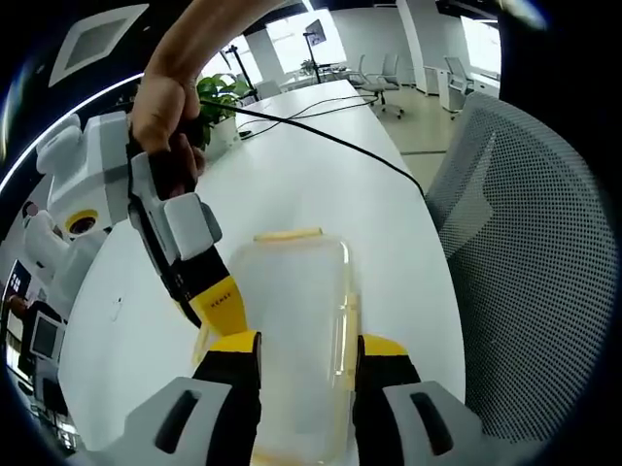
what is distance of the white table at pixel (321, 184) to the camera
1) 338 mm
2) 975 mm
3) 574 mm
1)
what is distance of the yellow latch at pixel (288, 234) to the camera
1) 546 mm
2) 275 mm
2)
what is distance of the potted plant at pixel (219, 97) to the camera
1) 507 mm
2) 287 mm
1)
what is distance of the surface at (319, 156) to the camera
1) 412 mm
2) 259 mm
1)
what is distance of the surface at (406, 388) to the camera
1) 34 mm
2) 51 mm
2)
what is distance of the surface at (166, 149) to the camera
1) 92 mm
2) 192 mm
1)
